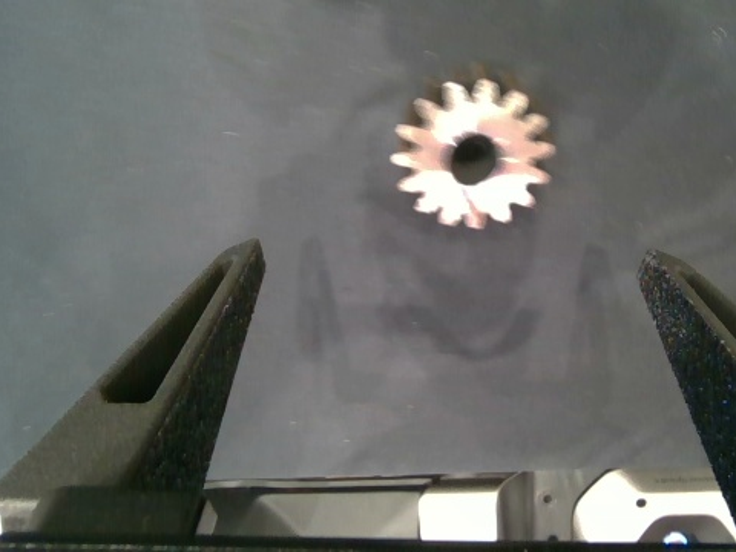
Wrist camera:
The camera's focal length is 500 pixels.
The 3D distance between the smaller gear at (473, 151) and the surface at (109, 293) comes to 15.3 centimetres.
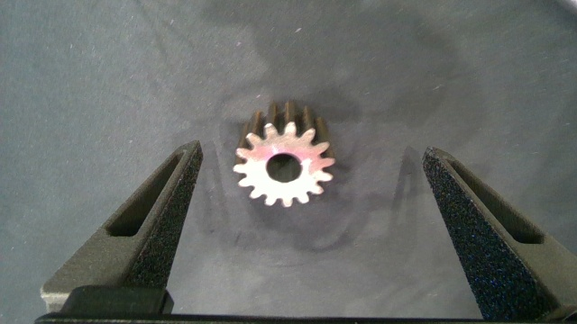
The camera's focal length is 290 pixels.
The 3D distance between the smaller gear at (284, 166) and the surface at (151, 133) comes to 6.7 centimetres.
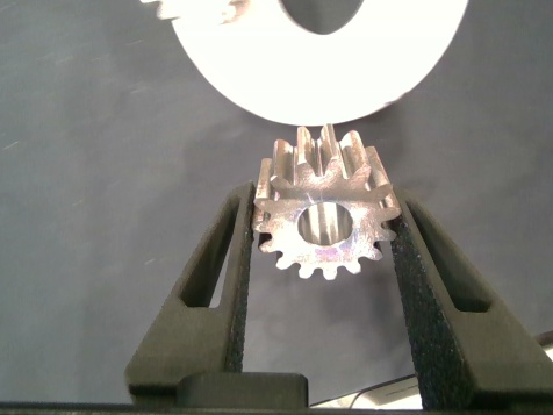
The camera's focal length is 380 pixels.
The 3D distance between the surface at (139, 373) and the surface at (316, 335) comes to 22.9 centimetres.
